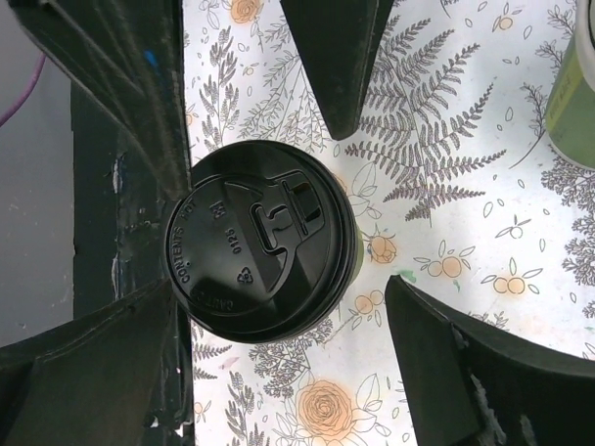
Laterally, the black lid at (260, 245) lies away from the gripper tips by 0.7 cm to the left.
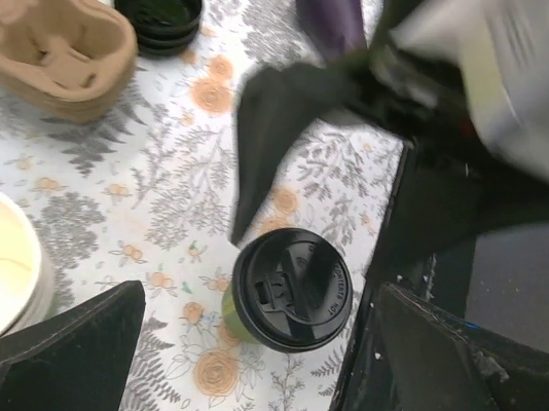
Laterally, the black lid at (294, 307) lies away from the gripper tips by 2.1 cm to the right.
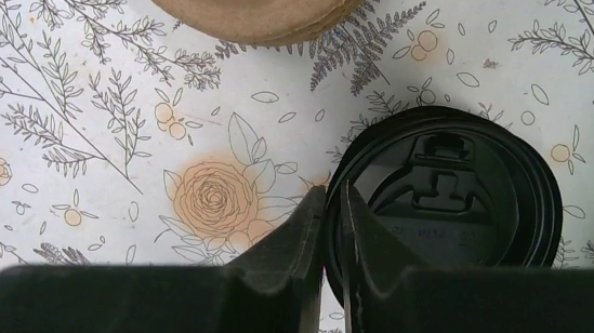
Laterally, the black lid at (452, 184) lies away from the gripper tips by 4.9 cm to the right.
